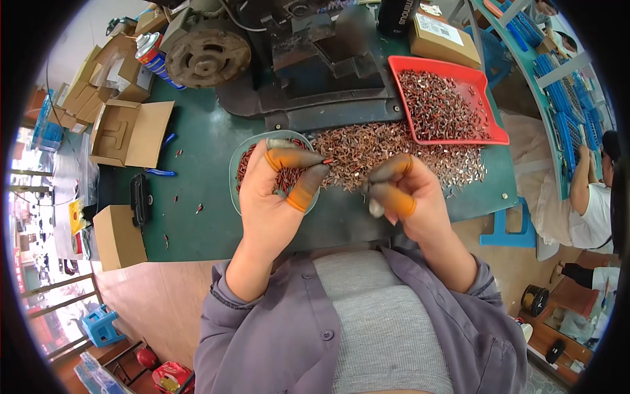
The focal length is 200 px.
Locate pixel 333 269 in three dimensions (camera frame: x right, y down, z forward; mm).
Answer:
(20, 88, 283)

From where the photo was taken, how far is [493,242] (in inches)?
36.73

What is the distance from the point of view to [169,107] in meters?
0.292

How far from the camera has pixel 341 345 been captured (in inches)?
6.15

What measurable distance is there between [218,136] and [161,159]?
0.151 m

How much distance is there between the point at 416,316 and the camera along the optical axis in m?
0.160

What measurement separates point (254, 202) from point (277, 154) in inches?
1.91

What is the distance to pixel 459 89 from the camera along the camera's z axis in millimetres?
282

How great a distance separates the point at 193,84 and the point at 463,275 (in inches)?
19.86

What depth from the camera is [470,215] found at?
0.293 metres

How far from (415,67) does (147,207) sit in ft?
2.001

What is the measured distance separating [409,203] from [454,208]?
18.9 centimetres

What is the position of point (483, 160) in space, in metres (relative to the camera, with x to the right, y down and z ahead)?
(0.318, -0.094, 0.287)

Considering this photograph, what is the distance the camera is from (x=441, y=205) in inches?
7.64

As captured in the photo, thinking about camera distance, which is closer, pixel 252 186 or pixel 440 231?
pixel 252 186

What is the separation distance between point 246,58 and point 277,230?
9.70 inches

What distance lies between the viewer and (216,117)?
12.30 inches

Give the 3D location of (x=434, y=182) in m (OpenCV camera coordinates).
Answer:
(0.125, -0.028, 0.193)

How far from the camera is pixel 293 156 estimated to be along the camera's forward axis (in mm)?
173

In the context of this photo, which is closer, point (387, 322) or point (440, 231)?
point (387, 322)
